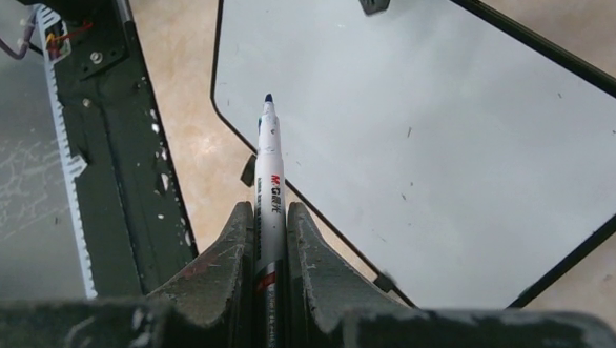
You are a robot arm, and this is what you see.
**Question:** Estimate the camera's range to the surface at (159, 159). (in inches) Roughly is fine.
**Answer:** 18

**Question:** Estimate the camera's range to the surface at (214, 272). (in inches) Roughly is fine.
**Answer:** 3

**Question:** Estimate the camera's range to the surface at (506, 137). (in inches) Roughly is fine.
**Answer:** 9

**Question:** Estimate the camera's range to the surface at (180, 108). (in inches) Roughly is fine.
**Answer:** 19

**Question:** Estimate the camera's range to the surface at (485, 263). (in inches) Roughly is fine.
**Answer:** 11

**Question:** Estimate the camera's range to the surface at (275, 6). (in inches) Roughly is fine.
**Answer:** 12

